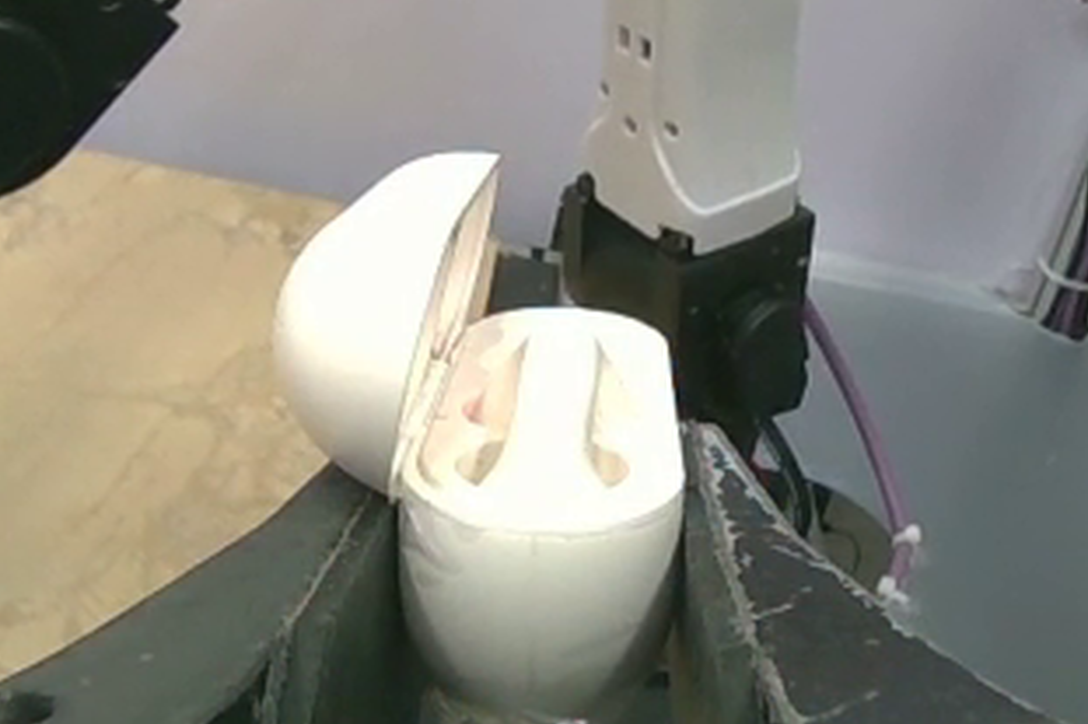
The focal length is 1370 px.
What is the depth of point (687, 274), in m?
0.449
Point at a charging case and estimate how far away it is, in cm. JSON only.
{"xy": [530, 564], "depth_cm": 10.6}
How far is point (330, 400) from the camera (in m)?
0.114
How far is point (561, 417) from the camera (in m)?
0.122
